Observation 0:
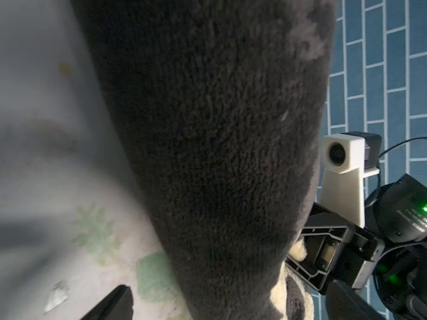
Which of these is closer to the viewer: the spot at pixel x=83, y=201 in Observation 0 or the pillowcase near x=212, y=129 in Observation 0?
The pillowcase near x=212, y=129 in Observation 0

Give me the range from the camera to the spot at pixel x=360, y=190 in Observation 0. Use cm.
18 cm

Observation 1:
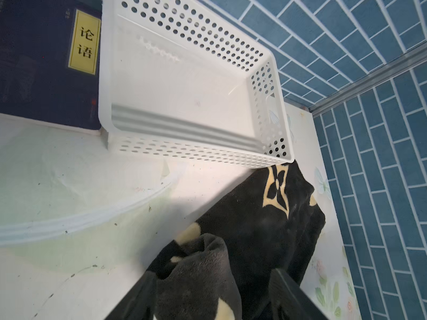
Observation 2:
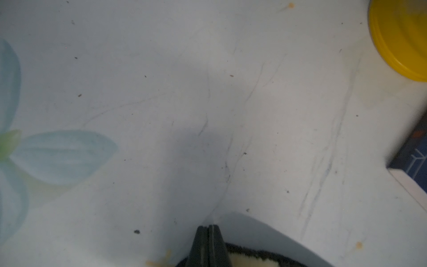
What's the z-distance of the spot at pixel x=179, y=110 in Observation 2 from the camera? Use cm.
10 cm

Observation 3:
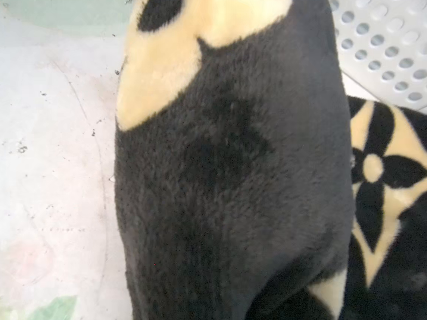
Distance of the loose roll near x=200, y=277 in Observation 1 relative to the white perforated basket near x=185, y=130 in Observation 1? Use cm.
22 cm

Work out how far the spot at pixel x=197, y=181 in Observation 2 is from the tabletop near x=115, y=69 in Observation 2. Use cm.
9 cm

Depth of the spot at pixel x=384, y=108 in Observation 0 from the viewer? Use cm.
47 cm

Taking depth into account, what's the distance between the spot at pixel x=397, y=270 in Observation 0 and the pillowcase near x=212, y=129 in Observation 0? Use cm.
28 cm

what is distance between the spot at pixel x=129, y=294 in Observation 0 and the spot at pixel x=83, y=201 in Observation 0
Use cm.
6 cm

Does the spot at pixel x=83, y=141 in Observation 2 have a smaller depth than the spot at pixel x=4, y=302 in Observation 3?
Yes

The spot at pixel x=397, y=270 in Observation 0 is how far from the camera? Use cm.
21 cm

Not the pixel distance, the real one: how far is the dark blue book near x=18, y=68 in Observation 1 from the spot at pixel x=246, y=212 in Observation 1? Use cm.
36 cm

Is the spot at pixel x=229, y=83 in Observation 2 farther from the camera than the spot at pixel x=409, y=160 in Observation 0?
No

